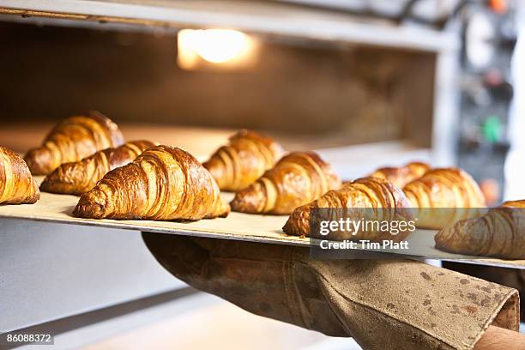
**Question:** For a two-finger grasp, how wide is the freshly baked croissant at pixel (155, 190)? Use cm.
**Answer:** About 6.4 cm.

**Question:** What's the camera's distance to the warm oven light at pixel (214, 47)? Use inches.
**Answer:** The depth is 73.2 in.

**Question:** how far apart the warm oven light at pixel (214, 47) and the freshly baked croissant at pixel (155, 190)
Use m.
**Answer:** My estimate is 0.870 m.

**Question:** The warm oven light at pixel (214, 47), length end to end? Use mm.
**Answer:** 128 mm.

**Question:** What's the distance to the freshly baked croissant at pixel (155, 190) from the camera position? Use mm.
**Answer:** That's 1018 mm.

